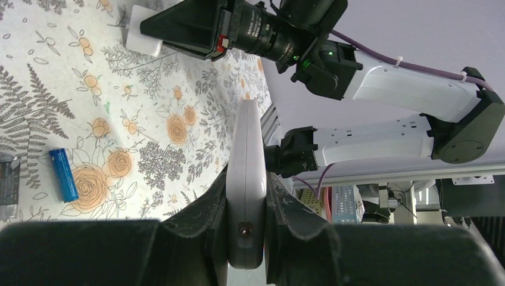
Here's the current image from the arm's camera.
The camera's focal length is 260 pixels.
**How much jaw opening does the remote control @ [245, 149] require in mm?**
17 millimetres

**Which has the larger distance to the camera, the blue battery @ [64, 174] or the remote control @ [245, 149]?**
The blue battery

